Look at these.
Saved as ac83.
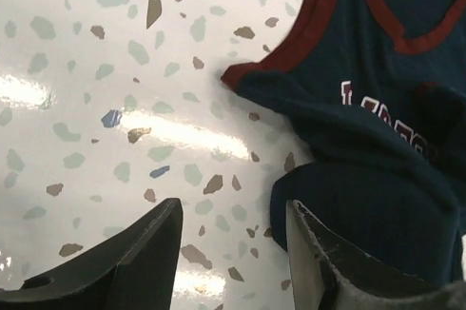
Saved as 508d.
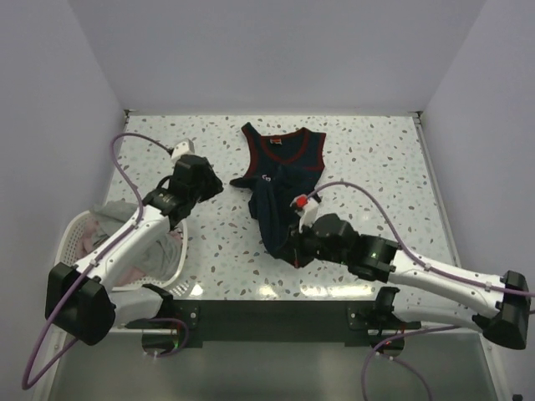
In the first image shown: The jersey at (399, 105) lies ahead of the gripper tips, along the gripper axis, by 0.212 m.
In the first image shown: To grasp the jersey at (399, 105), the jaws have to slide right.
